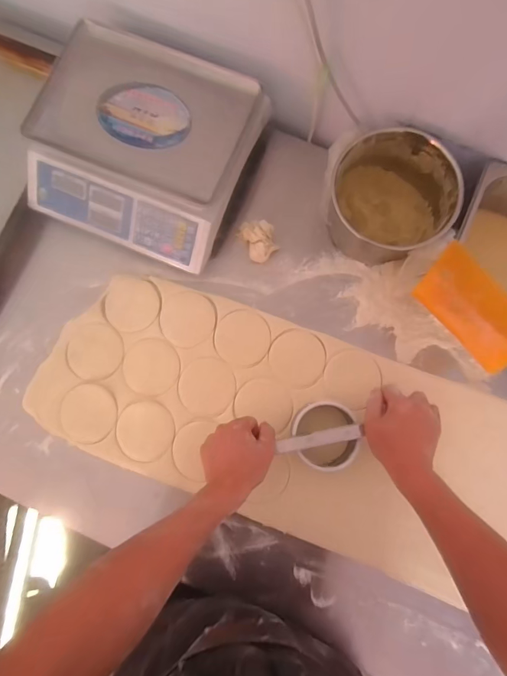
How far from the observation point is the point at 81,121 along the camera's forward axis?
0.615 m

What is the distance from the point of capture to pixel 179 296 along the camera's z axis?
680 mm

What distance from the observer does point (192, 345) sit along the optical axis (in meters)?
0.664

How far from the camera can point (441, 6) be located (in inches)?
22.25

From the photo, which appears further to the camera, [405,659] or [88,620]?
[405,659]

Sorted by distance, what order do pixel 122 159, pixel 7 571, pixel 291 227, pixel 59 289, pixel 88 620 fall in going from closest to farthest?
pixel 88 620 → pixel 122 159 → pixel 59 289 → pixel 291 227 → pixel 7 571

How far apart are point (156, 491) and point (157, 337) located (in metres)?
0.260

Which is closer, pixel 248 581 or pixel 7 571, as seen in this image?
pixel 248 581

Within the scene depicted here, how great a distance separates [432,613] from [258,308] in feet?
1.847

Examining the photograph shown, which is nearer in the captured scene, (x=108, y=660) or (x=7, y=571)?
(x=108, y=660)

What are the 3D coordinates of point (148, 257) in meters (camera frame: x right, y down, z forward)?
(-0.189, -0.145, 0.687)

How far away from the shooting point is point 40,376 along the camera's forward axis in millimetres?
673

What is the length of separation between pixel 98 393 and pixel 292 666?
473 mm

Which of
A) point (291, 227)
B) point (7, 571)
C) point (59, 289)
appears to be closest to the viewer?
point (59, 289)

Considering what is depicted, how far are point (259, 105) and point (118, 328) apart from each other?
1.447 feet

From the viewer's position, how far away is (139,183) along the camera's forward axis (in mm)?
614

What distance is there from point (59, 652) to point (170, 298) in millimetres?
493

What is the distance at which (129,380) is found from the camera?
2.171ft

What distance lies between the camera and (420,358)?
66.2cm

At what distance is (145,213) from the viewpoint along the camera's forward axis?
24.84 inches

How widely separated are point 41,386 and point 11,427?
3.57 inches

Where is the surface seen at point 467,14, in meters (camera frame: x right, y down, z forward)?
(0.310, -0.468, 0.555)

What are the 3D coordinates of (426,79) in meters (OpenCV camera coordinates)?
(0.273, -0.409, 0.606)
